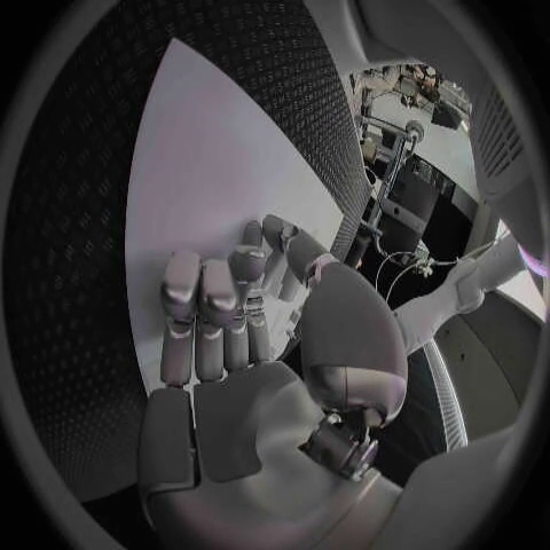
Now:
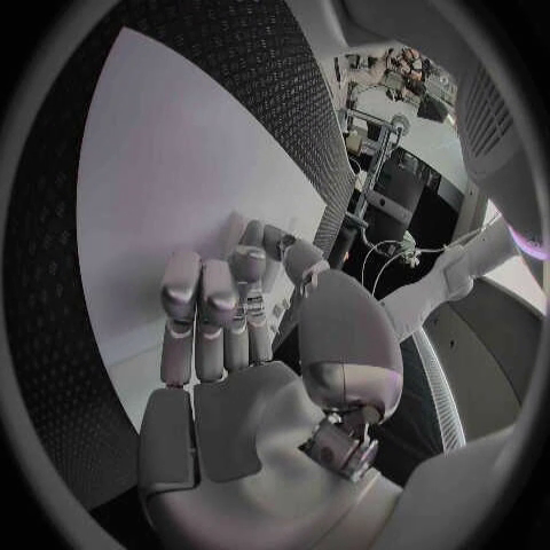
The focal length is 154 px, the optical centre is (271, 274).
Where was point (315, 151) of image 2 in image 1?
[332, 160]
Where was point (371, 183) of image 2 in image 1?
[386, 192]
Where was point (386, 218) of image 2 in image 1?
[400, 227]
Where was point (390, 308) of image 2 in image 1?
[402, 319]
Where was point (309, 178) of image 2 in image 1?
[326, 185]
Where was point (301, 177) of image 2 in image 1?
[320, 185]
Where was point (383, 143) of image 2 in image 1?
[398, 151]
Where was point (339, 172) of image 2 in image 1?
[355, 180]
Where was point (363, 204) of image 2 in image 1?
[378, 212]
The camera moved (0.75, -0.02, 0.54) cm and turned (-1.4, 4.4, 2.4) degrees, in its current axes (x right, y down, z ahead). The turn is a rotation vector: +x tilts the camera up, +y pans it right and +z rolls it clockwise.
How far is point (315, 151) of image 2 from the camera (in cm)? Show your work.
In image 1: (332, 160)
Lens distortion: too large to triangulate
Depth ≈ 20.7 cm
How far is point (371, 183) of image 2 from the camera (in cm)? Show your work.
In image 1: (386, 192)
Lens distortion: too large to triangulate
Depth ≈ 88.6 cm
